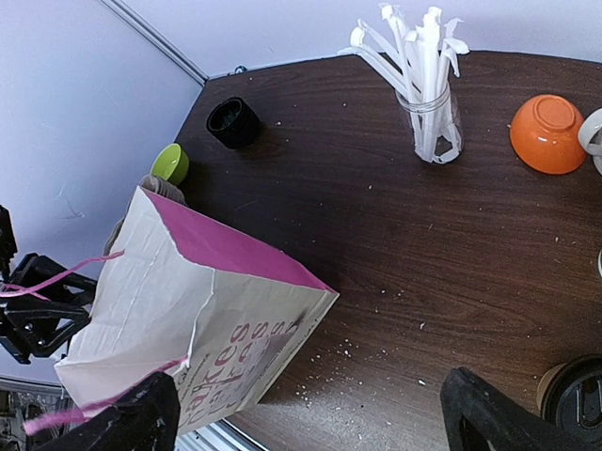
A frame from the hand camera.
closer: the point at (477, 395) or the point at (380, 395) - The point at (477, 395)
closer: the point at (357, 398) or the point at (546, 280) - The point at (546, 280)
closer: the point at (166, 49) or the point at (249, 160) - The point at (249, 160)
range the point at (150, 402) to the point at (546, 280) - 15.2 inches
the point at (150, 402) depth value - 3.0 inches
